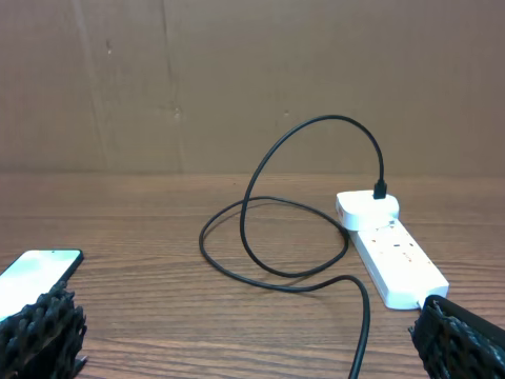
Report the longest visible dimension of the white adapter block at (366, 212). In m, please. Roughly 0.070 meters
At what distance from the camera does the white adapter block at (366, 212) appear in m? Roughly 0.397 meters
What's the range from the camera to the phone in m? Roughly 0.386 meters
